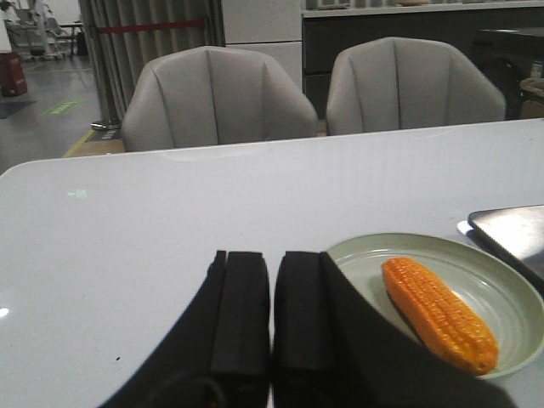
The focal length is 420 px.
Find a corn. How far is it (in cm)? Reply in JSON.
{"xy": [446, 325], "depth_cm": 30.7}
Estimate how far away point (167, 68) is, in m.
1.083
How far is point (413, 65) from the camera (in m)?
1.189
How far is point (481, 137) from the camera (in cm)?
85.6
